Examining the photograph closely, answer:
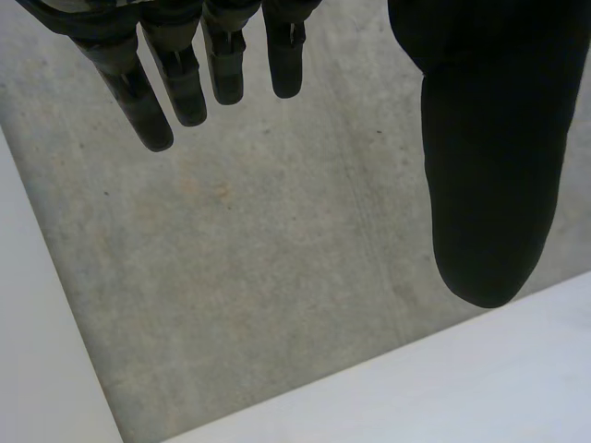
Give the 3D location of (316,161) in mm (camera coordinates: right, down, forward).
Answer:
(38, -122, 694)

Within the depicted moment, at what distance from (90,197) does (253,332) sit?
15.18 inches

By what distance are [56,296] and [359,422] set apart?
55.1 centimetres

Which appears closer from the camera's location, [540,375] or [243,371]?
[540,375]

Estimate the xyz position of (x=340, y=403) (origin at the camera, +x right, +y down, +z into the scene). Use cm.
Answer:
(7.7, 31.4, 63.0)

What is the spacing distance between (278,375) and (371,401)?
7.32 inches

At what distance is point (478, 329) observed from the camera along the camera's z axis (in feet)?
2.33

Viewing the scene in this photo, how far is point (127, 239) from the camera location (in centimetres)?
65.3

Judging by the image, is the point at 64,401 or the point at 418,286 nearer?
the point at 64,401

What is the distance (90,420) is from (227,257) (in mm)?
345

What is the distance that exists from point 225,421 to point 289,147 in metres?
0.53

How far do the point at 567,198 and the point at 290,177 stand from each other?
1.979ft

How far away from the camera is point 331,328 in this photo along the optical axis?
2.341ft

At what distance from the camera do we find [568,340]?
0.61m

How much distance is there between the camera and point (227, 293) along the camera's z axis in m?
0.68

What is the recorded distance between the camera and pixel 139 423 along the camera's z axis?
672 millimetres

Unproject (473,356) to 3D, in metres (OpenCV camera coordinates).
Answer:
(0.315, 0.236, 0.640)

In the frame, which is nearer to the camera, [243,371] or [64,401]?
[64,401]

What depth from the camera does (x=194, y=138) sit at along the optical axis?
0.66 meters

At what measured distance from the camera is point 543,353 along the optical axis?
594mm

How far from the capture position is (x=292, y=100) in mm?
682
